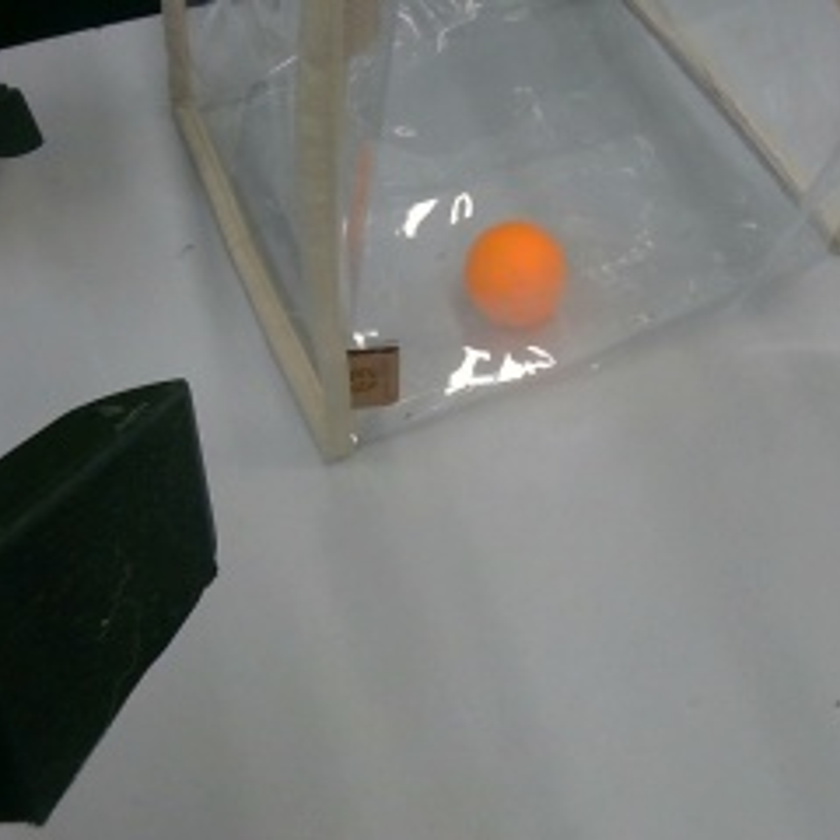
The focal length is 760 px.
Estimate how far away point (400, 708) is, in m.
0.253
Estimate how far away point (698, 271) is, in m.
0.333
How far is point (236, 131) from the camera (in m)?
0.360
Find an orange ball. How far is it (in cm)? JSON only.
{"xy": [512, 260], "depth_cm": 30.4}
